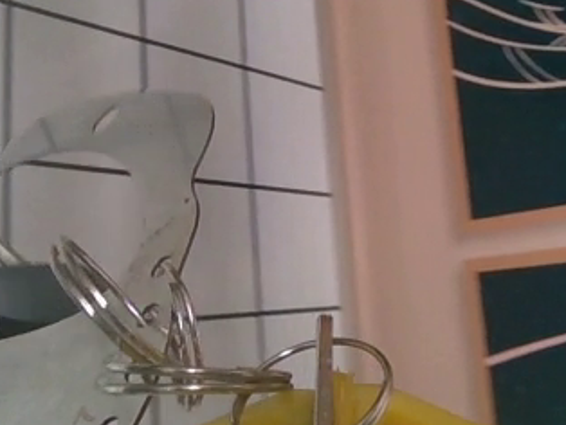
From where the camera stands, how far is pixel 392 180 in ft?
2.133

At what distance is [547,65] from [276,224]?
253 millimetres

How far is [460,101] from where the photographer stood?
23.87 inches

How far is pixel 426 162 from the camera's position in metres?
0.627

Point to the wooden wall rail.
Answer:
[365, 53]

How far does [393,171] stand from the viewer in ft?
2.129

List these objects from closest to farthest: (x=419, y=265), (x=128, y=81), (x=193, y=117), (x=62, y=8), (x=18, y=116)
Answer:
(x=18, y=116)
(x=62, y=8)
(x=128, y=81)
(x=193, y=117)
(x=419, y=265)

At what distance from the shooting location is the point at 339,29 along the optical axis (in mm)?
691

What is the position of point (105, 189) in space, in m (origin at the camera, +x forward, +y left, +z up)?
(0.471, 0.116, 0.015)

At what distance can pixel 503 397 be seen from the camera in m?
0.566

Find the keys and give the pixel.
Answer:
(325, 359)

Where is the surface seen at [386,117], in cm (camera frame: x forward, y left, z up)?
(65.9, -9.7, 8.9)

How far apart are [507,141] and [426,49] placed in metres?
0.120

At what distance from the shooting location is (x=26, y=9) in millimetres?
447

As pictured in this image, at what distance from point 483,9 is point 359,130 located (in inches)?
6.31

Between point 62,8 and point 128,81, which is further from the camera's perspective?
point 128,81

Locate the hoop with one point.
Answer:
[260,380]

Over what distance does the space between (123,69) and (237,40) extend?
0.393 ft

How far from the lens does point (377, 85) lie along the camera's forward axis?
2.190 feet

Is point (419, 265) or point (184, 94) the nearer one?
point (184, 94)
